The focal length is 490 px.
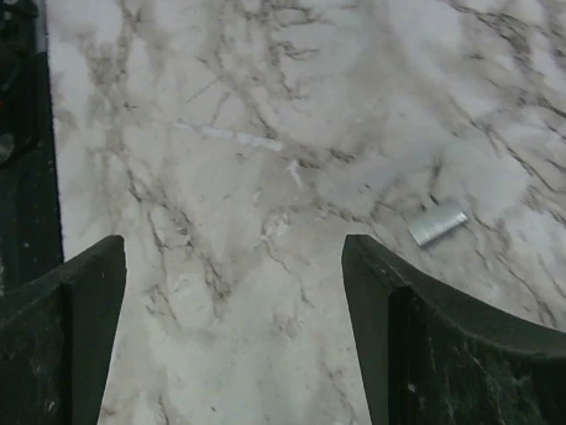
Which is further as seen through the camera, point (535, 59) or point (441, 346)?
point (535, 59)

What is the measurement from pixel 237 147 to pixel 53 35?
267 millimetres

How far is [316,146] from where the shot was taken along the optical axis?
27.1cm

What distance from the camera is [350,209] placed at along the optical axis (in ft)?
0.823

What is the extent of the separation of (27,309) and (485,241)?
188mm

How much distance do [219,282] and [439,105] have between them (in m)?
0.149

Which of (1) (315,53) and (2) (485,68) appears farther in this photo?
(1) (315,53)

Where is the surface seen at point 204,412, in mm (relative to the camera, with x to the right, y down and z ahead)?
(-40, 101, 250)

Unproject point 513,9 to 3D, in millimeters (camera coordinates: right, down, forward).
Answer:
(117, -103, 246)

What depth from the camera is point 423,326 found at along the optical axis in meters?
0.085

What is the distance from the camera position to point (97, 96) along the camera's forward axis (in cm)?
37.4

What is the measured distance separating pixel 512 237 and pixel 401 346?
0.140 m

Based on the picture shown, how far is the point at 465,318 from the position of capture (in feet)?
0.279

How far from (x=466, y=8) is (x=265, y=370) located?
21.5 centimetres

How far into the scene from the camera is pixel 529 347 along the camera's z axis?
0.064 metres

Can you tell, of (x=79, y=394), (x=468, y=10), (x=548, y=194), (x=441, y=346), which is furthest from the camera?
(x=468, y=10)

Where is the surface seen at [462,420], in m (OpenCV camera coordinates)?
(0.025, 0.029, 0.071)

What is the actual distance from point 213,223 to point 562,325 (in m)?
0.178

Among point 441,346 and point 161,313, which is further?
point 161,313

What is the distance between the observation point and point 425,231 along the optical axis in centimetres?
23.0

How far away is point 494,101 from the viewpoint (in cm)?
23.6

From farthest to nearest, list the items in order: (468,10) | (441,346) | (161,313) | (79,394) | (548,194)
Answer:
(161,313)
(468,10)
(548,194)
(79,394)
(441,346)

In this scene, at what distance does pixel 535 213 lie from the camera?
213 millimetres
